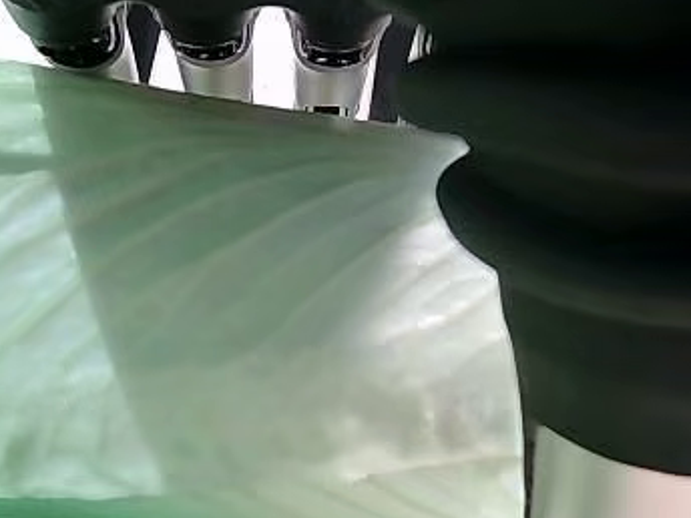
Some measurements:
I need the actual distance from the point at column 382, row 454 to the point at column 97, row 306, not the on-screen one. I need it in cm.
5.6 cm
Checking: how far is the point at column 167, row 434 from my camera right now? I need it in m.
0.099 m
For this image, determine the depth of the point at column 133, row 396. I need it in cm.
10.1 cm
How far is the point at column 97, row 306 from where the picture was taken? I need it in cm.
10.8 cm
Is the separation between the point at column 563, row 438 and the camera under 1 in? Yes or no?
no
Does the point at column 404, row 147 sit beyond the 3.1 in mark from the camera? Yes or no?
yes
